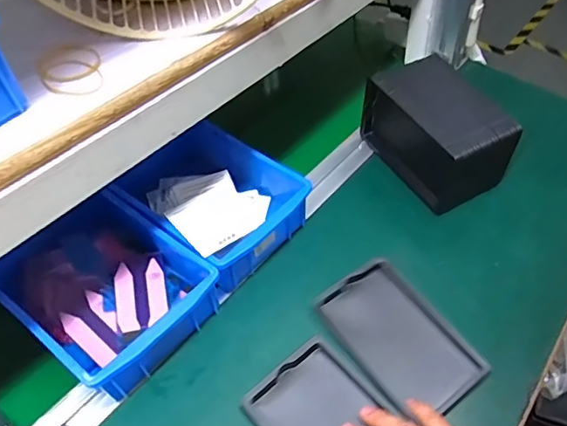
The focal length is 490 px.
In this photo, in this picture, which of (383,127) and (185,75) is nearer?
(185,75)

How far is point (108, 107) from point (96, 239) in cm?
21.9

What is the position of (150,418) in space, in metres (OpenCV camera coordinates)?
(-0.108, 0.173, 0.435)

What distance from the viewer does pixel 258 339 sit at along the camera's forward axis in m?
0.476

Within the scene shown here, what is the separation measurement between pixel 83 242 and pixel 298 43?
289 millimetres

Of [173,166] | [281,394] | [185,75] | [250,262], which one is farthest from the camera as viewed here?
[173,166]

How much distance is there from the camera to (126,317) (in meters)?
0.467

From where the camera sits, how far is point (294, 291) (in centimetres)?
50.9

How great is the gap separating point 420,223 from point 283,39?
0.844 ft

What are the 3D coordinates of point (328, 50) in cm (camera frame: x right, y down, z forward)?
(8.2, -27.9, 85.7)

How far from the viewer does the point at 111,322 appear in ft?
1.527

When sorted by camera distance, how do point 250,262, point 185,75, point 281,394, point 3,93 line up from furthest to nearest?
point 250,262, point 281,394, point 185,75, point 3,93

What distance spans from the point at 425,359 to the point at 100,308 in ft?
0.996

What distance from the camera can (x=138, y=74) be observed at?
36.4 cm

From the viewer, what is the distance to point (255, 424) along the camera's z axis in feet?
1.400

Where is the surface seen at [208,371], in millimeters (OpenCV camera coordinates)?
(-64, 143, 459)

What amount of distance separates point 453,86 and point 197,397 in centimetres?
42.1

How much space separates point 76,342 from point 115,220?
13.4 centimetres

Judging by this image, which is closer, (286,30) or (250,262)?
(286,30)

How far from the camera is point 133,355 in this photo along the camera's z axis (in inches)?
16.44

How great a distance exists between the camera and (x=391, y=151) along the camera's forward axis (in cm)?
61.1

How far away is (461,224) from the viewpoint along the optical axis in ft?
1.832

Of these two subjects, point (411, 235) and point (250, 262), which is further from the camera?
point (411, 235)
